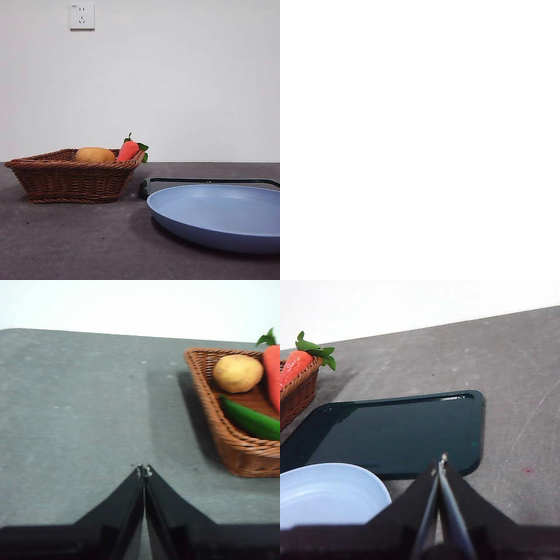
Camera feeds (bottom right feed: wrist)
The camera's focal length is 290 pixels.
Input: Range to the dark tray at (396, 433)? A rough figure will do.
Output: 37 cm
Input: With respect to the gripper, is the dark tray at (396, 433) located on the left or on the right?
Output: left
